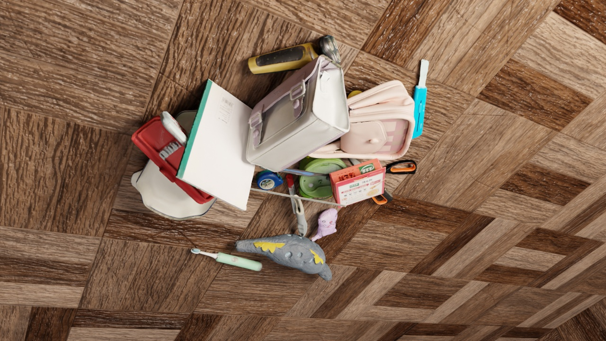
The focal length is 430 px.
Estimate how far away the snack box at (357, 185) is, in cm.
96.1
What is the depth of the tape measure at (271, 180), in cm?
101.6
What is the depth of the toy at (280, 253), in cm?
121.7
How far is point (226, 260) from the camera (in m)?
1.192
